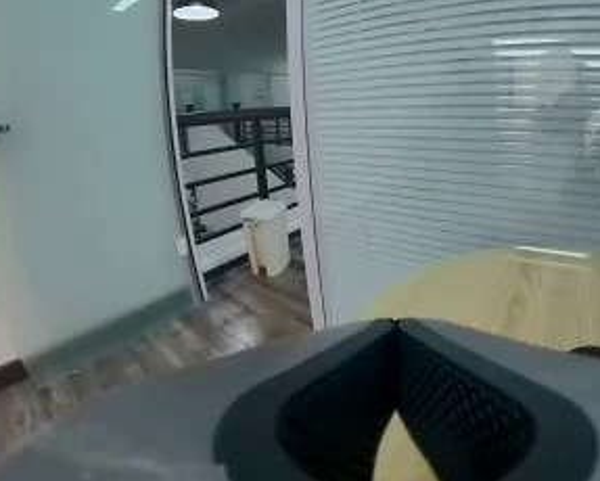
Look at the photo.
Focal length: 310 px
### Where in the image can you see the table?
<542, 287>

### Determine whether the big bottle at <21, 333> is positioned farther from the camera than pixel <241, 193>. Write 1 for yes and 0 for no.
No big bottle in view.

